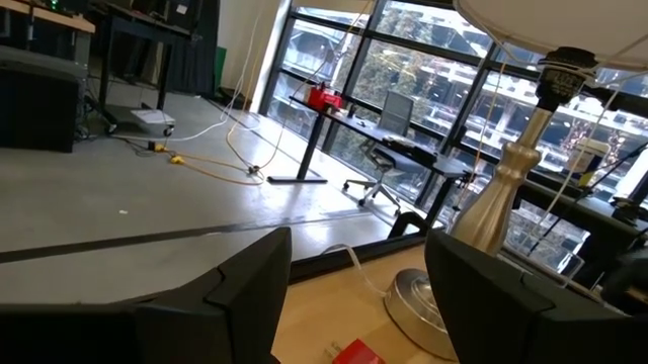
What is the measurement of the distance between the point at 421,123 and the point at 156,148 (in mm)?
2678

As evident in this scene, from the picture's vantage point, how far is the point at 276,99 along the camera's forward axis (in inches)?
194.18

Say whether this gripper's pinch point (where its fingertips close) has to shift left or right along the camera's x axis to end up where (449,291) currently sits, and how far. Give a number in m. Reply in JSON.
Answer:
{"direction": "right", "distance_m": 0.023}

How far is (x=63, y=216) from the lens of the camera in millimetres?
1617

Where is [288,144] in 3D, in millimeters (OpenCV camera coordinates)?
(-502, -537, 4250)

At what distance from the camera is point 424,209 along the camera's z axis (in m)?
3.435

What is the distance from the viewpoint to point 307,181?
128.45 inches

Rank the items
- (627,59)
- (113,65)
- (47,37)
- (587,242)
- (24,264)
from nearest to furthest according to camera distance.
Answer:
(627,59) < (587,242) < (24,264) < (47,37) < (113,65)

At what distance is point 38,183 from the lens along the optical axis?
1785 millimetres

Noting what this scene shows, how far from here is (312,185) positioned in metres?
3.250

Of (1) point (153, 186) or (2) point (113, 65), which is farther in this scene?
(2) point (113, 65)

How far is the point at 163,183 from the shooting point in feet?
7.424

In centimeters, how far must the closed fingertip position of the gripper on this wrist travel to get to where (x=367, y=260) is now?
42.4

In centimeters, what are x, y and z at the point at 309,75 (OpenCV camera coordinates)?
(-24.5, -153.5, 455.7)

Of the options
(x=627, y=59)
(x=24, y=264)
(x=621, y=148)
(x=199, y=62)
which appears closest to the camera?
(x=627, y=59)

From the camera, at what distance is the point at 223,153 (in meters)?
3.190

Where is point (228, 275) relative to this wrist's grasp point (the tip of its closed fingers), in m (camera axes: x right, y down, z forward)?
(-0.031, 0.000, -0.039)

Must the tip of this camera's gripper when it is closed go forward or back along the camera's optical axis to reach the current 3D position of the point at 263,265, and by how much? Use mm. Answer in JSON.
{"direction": "back", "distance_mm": 32}

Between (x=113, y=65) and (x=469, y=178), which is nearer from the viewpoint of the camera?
(x=469, y=178)

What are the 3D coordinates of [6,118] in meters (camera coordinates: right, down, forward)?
(-1.915, -0.400, 1.944)

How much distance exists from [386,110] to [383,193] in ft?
2.895

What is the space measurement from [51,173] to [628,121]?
4.265 metres

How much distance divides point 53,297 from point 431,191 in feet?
10.094

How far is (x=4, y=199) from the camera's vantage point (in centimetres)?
158.0

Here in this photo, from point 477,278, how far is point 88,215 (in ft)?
6.740

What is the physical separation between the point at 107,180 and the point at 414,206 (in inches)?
107.95
